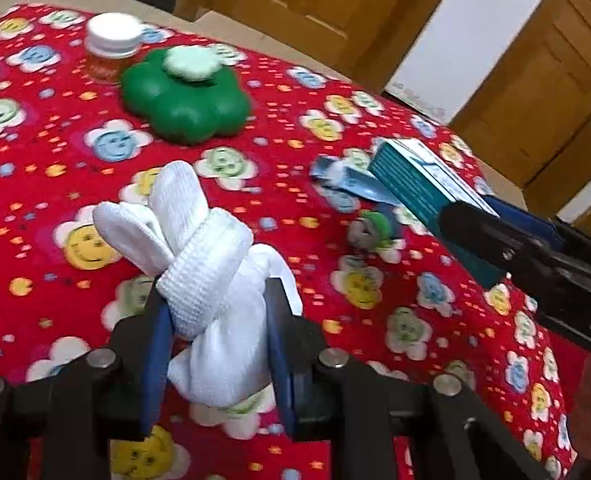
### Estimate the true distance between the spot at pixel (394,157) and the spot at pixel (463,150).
About 324 millimeters

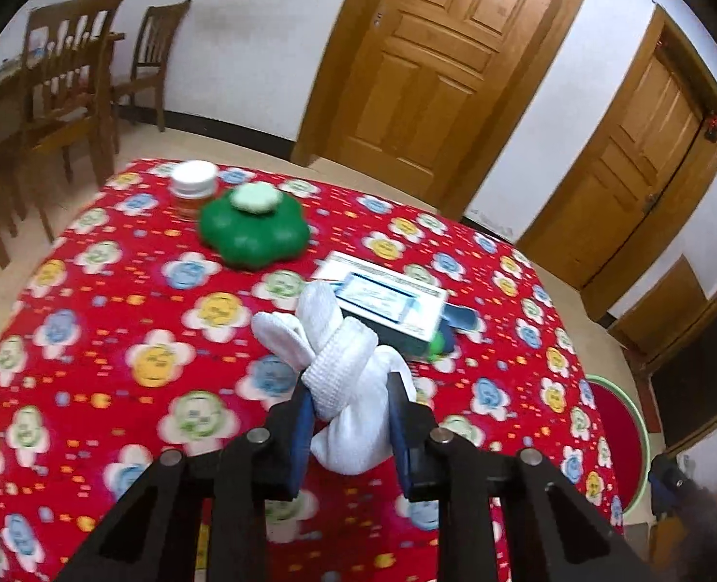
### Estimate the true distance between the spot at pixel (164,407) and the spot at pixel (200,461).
About 88 millimeters

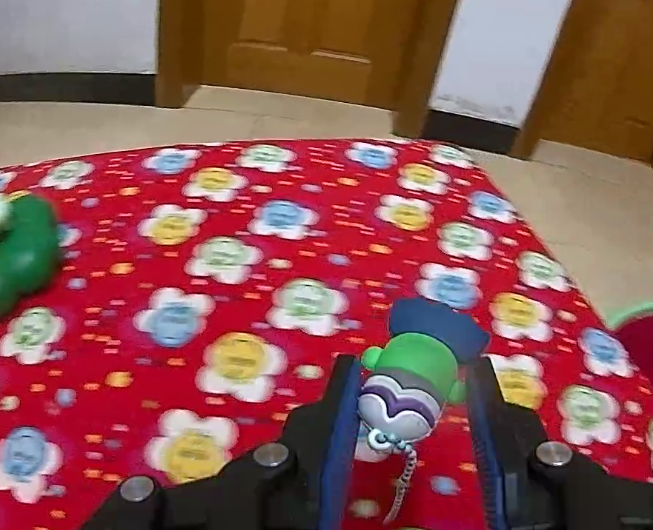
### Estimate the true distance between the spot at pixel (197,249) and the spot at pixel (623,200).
About 1751 millimeters

